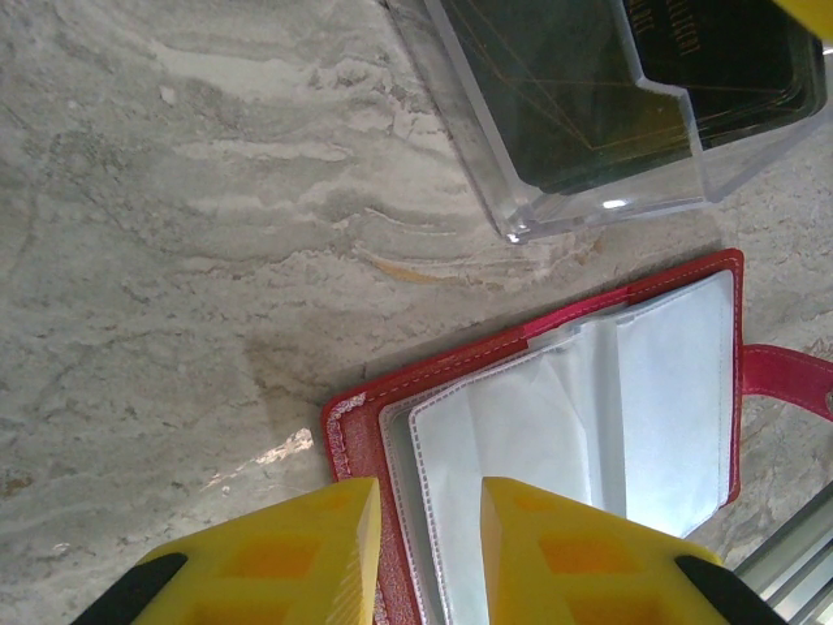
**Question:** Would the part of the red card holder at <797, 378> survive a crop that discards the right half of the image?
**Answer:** no

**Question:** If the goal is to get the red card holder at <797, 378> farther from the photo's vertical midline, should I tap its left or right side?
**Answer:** left

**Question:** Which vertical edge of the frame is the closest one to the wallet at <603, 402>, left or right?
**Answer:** right

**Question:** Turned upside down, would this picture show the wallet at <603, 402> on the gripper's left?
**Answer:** yes

